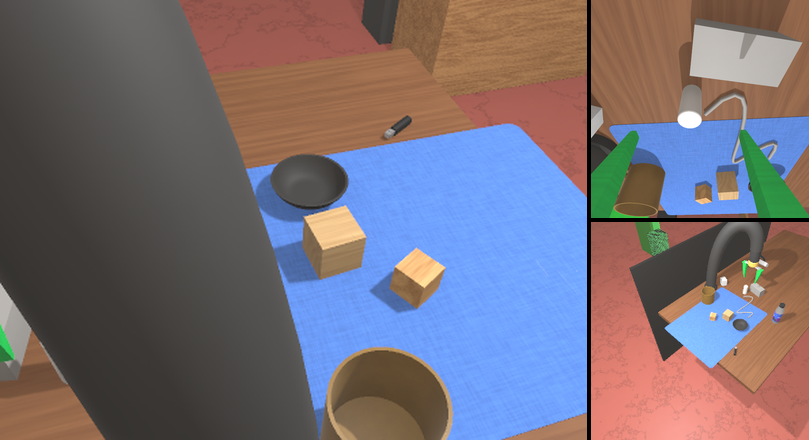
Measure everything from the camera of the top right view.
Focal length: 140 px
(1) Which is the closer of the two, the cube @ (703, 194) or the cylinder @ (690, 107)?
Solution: the cylinder
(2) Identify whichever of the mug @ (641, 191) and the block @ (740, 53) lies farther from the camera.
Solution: the mug
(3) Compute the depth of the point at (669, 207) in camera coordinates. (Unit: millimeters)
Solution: 511 mm
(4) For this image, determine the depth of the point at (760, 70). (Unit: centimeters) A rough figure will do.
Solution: 13 cm
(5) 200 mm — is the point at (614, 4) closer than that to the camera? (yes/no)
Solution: yes
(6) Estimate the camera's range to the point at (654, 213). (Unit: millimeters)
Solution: 301 mm
